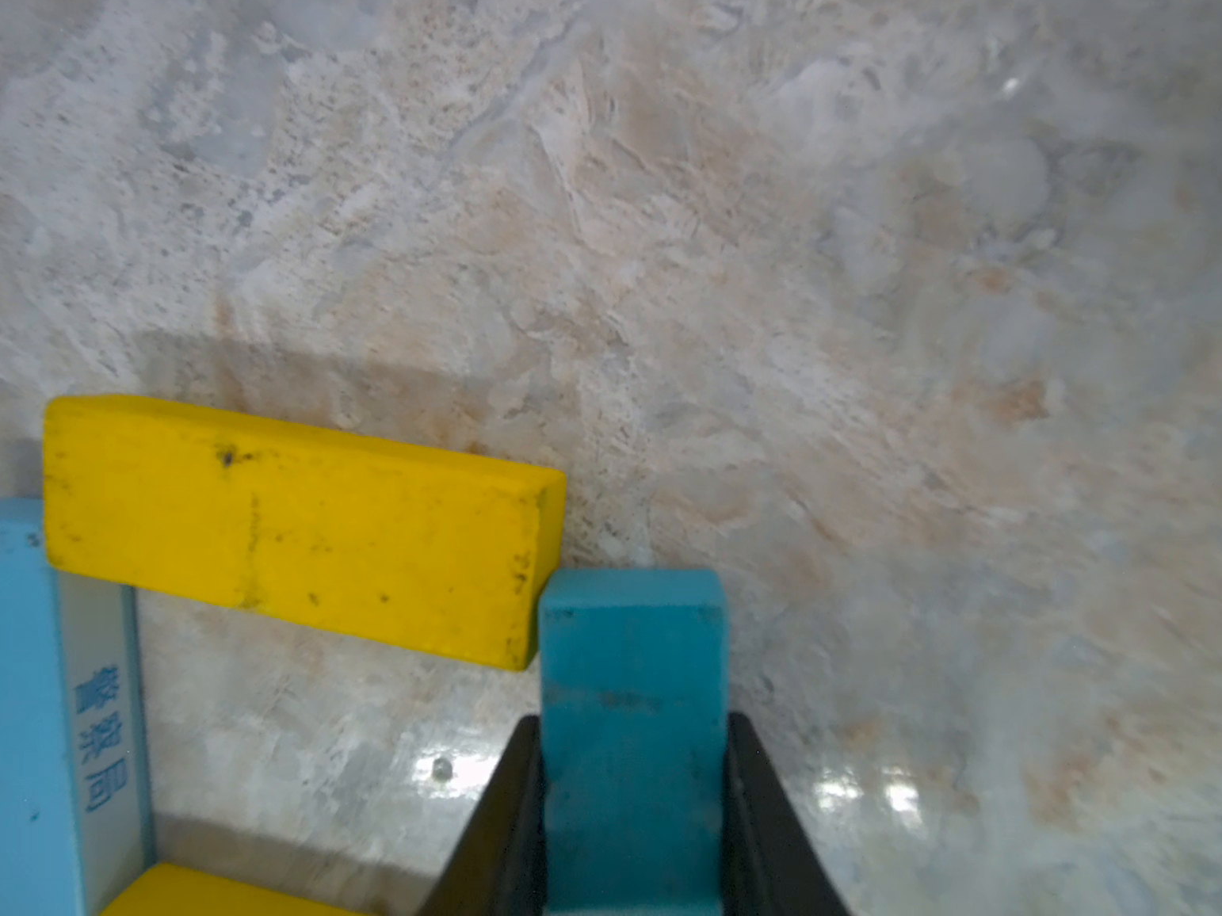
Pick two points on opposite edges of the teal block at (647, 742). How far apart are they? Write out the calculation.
Real size ≈ 2.8 cm
Edges: (541, 742), (727, 742)
Size in pixels = 727 − 541 = 186 px
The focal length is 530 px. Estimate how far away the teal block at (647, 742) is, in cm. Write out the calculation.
Depth = focal length × real size ÷ size in pixels = 530 × 2.8 ÷ 186 = 8.0 cm
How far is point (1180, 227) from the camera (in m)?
0.080
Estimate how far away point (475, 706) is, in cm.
10.4
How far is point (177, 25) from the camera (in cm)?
9.8
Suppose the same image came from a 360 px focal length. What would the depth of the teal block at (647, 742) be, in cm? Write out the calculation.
Depth = focal length × real size ÷ size in pixels = 360 × 2.8 ÷ 186 = 5.4 cm
